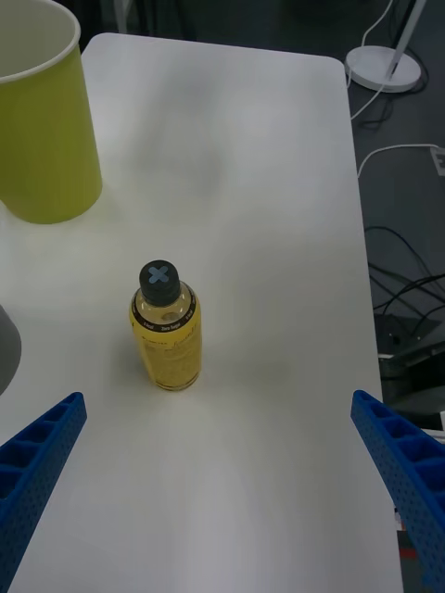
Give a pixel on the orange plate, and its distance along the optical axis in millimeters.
I can't see the orange plate here.
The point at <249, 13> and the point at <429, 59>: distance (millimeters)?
1289 millimetres
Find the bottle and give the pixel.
<167, 337>
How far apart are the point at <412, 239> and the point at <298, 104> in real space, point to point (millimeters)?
1066 millimetres
